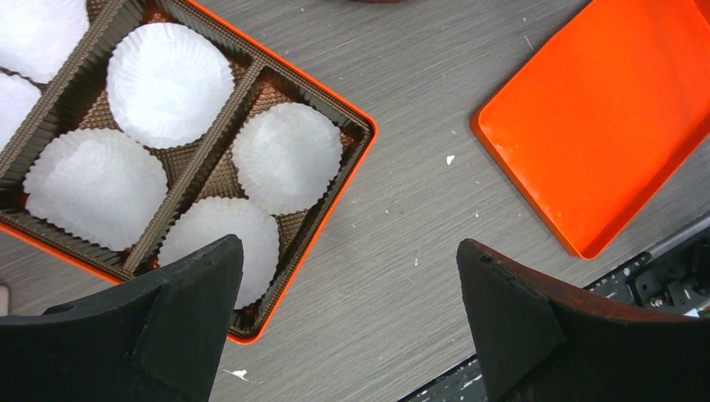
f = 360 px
Q: With 12 o'clock as straight ahead, which is closer to the direction of the paper cup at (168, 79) for a viewer at the camera looking where it looks: 3 o'clock or 9 o'clock?
A: 9 o'clock
Q: Compared with the right side of the image, does the left side show more or less of the paper cup?
A: more
